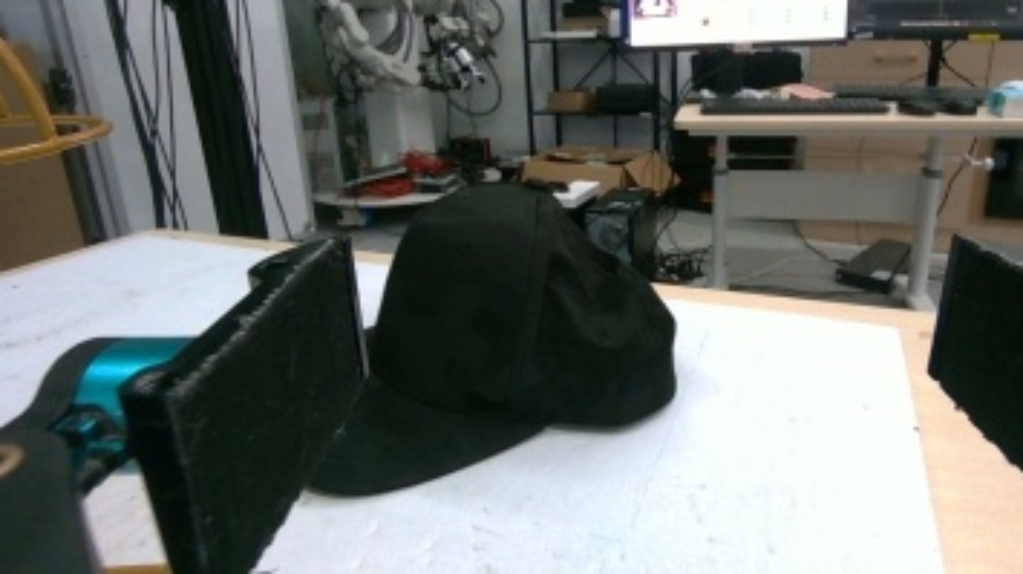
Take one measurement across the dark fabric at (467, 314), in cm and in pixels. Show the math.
Physical size ≈ 14.4 cm
Endpoints: (436, 203), (505, 447)
Apparent size = √((505 - 436)² + (447 - 203)²) = 254 px
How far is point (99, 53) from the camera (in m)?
1.745
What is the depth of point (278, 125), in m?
2.373
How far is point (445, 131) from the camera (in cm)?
384.3
